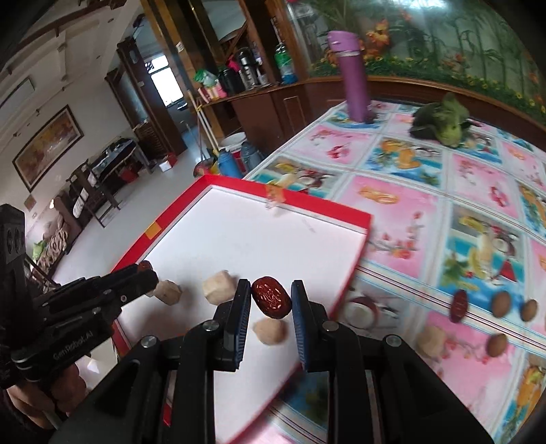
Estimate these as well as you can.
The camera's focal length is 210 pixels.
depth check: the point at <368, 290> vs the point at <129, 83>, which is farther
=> the point at <129, 83>
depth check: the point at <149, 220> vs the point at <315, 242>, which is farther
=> the point at <149, 220>
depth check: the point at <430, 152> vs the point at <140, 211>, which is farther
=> the point at <140, 211>
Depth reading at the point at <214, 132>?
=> 1.93 m
